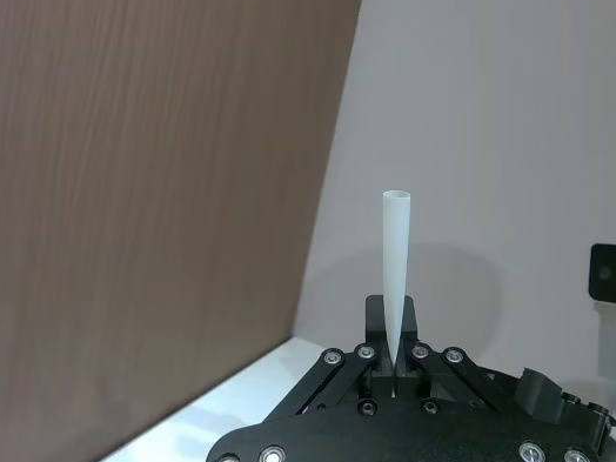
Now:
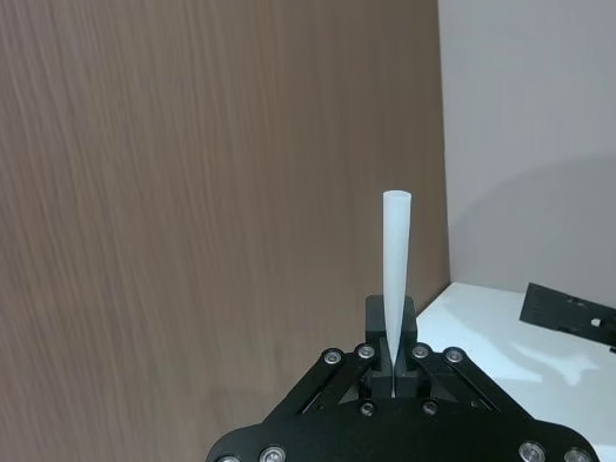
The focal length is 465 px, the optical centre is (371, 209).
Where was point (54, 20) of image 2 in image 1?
out of view
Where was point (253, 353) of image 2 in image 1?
[69, 366]
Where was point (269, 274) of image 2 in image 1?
[115, 282]
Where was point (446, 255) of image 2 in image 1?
[293, 309]
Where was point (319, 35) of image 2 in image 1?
[234, 65]
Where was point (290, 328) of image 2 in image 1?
[119, 347]
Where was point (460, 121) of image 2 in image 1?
[338, 185]
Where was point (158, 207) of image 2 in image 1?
[15, 176]
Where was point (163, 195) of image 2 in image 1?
[26, 166]
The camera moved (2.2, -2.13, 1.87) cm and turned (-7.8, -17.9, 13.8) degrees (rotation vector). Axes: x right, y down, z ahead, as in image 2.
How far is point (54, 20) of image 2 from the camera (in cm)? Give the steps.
In image 1: out of view, so can't triangulate
Depth ≈ 28.1 cm
